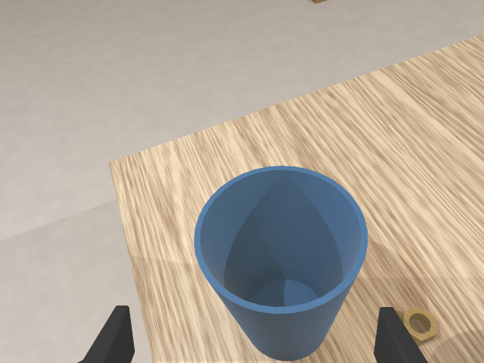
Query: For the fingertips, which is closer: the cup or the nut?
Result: the cup
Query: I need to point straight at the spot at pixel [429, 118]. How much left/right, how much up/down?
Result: 16.9 cm to the right, then 1.1 cm up
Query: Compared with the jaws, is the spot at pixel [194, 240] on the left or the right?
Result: left
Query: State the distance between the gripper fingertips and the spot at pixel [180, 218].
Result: roughly 22.0 cm
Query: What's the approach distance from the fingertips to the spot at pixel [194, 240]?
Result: roughly 6.7 cm
